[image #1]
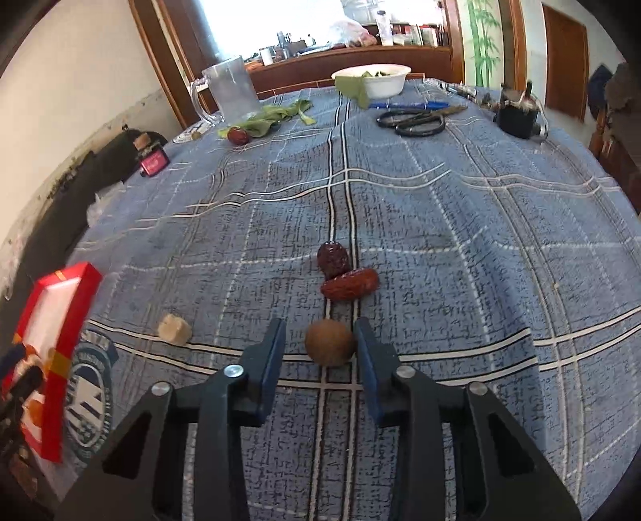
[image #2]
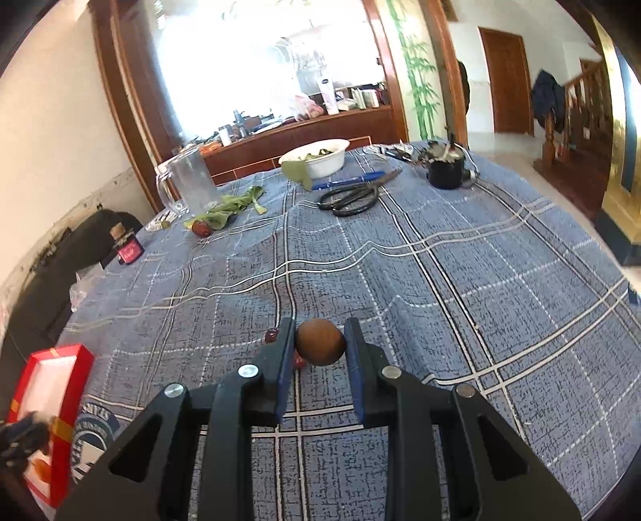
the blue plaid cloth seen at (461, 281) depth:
19 cm
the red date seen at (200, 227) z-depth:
40 cm
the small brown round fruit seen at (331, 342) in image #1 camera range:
11 cm
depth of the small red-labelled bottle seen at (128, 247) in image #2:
42 cm
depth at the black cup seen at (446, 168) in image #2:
30 cm
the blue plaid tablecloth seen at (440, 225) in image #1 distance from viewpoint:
16 cm
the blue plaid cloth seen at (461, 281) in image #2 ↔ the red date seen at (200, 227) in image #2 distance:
40 cm
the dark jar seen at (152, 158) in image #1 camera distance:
38 cm
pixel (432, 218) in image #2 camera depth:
28 cm
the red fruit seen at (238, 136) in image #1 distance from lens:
33 cm
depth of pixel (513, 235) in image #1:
14 cm
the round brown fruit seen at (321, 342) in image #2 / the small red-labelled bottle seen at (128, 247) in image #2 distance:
52 cm
